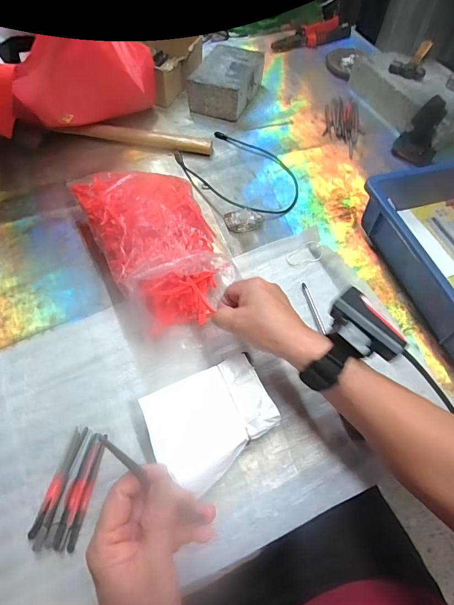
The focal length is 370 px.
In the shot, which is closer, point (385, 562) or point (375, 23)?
point (385, 562)

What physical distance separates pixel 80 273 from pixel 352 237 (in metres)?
0.396

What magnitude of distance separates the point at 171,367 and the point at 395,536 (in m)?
0.336

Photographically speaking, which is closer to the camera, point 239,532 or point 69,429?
point 239,532

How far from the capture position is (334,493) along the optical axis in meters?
0.362

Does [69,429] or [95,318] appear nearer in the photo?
[69,429]

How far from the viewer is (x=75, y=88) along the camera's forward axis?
541 mm

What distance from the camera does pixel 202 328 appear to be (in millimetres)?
459

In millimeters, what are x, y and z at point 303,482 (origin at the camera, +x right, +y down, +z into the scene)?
(77, 180, 371)

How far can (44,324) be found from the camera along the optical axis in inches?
18.13

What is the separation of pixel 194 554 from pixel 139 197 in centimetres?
37.7

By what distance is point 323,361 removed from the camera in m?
0.316

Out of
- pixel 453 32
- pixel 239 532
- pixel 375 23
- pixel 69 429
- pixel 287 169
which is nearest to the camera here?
pixel 239 532

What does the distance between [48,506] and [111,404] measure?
10.8cm

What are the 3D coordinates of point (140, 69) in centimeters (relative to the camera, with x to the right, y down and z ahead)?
(-14.7, -39.5, 62.6)

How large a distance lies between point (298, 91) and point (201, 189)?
38.2 cm

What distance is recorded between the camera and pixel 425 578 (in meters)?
0.415

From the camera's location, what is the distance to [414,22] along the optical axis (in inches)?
58.07

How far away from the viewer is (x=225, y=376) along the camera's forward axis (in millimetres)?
387

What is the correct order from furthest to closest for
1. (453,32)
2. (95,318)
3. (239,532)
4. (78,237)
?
(453,32), (78,237), (95,318), (239,532)

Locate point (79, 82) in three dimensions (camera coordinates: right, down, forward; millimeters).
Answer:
(-215, -319, 537)

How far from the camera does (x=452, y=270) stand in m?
0.532

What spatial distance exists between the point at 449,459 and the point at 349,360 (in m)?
0.100
